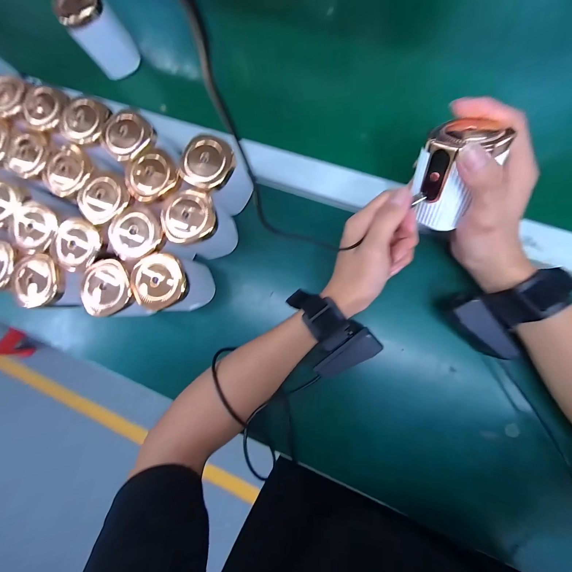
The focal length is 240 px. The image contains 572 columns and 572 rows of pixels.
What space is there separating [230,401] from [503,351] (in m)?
0.26

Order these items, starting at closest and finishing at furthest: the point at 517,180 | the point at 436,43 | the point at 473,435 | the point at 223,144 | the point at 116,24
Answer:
1. the point at 517,180
2. the point at 223,144
3. the point at 473,435
4. the point at 116,24
5. the point at 436,43

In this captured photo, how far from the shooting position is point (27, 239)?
0.28 meters

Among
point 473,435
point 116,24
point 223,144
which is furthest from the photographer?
point 116,24

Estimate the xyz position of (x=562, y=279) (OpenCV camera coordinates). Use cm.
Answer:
(23.4, -0.5, 20.5)

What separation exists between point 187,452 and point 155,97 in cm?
53.5

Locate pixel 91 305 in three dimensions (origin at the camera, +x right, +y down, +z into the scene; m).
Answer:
(-0.205, 0.021, 0.255)

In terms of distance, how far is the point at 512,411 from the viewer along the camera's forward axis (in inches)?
9.90

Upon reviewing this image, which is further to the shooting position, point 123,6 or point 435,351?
point 123,6

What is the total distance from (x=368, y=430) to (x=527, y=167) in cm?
31.5

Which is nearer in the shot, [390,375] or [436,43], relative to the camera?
[390,375]

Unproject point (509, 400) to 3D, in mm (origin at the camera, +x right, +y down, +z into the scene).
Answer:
(233, 119, 253)

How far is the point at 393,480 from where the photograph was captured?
289 millimetres

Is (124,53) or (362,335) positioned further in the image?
(124,53)

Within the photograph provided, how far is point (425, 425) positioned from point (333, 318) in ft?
0.64

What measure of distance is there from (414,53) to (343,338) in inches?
22.65

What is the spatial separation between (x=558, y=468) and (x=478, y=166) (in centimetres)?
29.3

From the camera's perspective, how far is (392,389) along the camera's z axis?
31.2 cm

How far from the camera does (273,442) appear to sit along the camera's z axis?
279mm

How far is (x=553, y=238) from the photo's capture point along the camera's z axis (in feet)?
0.86

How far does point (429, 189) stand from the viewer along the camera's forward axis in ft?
0.69

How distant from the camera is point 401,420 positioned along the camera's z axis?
0.30 m

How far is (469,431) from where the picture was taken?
0.894ft
